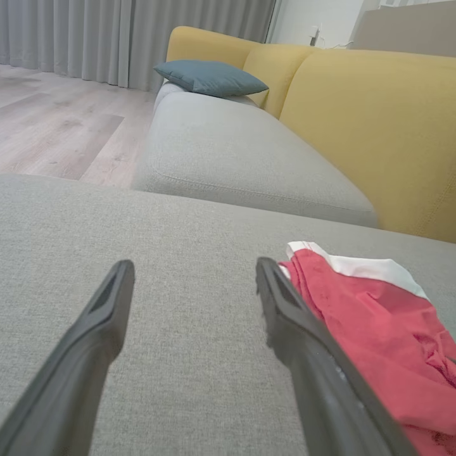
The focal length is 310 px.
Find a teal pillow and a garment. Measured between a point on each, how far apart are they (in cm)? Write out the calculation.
Teal pillow: pixel (208, 78), depth ≈ 157.9 cm
Garment: pixel (363, 295), depth ≈ 25.3 cm
Offset across the image ≈ 88.4 cm
Depth offset = 157.9 − 25.3 = 132.6 cm
Total distance = √(offset across the image² + depth offset²) = √(88.4² + 132.6²) = 159.4 cm
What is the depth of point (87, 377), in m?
0.067
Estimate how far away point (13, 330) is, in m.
0.218
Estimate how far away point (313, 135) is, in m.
1.172
